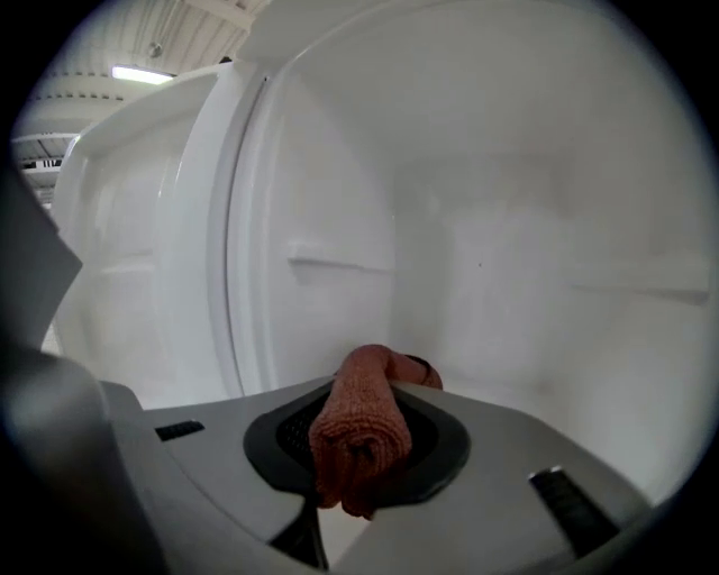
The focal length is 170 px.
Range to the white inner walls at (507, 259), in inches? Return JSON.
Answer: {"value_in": 5.4}
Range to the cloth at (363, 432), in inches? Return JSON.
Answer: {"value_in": 1.9}
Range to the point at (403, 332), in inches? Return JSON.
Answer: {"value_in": 7.7}
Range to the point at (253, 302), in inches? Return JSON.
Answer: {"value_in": 3.1}
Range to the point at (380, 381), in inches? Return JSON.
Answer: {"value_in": 3.0}
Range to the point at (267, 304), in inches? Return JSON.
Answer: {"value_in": 3.4}
